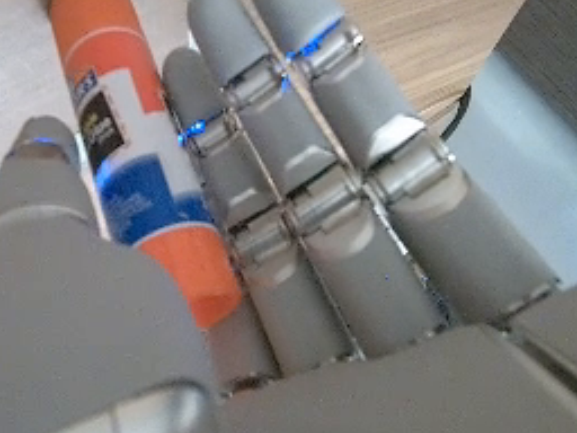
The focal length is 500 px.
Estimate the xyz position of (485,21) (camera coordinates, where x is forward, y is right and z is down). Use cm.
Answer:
(32.8, 11.3, -10.6)

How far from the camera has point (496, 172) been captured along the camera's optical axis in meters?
1.514

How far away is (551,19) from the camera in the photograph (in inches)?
56.70

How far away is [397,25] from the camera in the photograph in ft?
0.902

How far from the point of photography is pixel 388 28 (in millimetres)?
272

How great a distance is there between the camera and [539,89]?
5.084ft

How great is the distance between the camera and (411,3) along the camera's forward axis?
10.48 inches

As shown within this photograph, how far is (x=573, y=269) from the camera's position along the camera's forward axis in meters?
1.424

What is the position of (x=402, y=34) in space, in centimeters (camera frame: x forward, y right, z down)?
(28.4, 5.7, -8.8)

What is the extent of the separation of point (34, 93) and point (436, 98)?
0.927ft

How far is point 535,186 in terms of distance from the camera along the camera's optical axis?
4.953 feet

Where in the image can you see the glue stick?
(129, 143)
